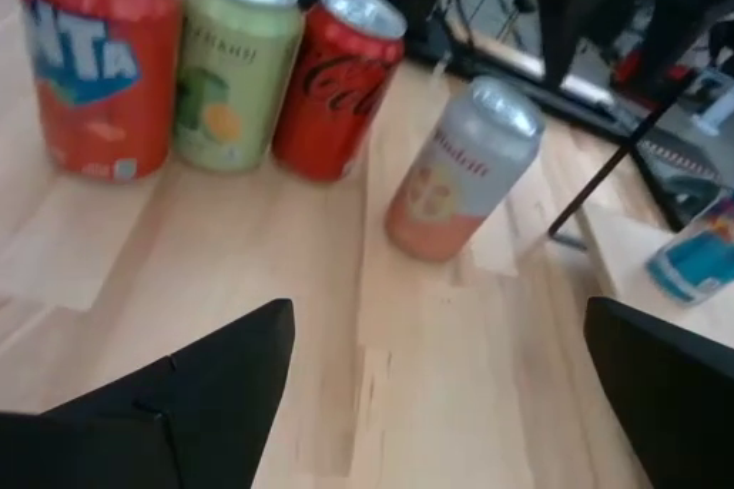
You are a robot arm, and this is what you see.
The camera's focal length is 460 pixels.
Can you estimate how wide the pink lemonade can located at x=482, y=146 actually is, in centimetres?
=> 6.1 centimetres
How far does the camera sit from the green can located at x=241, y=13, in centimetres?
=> 24.0 centimetres
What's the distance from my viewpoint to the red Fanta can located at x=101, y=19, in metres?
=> 0.202 metres
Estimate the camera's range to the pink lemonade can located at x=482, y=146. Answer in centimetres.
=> 27.4 centimetres
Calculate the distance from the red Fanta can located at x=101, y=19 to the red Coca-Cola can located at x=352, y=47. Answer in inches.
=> 5.0 inches
